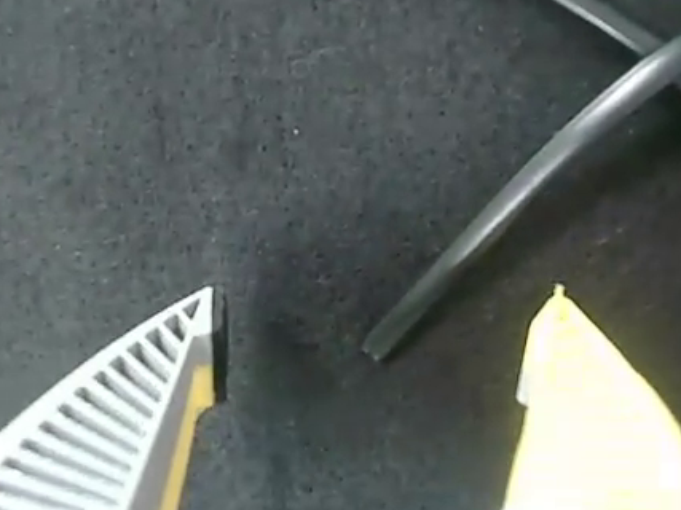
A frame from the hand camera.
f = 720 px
Prompt: What distance separates point (268, 40) from the camera?
(1) 13 cm
(2) 6 cm
(3) 27 cm
(4) 3 cm
Response: 1

Prompt: Compute the depth of point (96, 343) in camera coordinates.
(1) 14 cm
(2) 2 cm
(3) 4 cm
(4) 7 cm
Response: 1

Prompt: Point (110, 410) and point (137, 149): which one is nearer to the camera?
(1) point (110, 410)
(2) point (137, 149)
Response: 1

Prompt: Calculate the distance from point (96, 343) to point (137, 149). Give it in centimeters.
Response: 4 cm.

Prompt: how far away is point (614, 211) from the camera in this shot
(1) 25 cm
(2) 13 cm
(3) 6 cm
Response: 2

Prompt: Point (335, 62) — depth?
(1) 13 cm
(2) 2 cm
(3) 3 cm
(4) 6 cm
Response: 1

Prompt: From the camera, how far is point (436, 174)?
(1) 59 cm
(2) 27 cm
(3) 13 cm
Response: 3

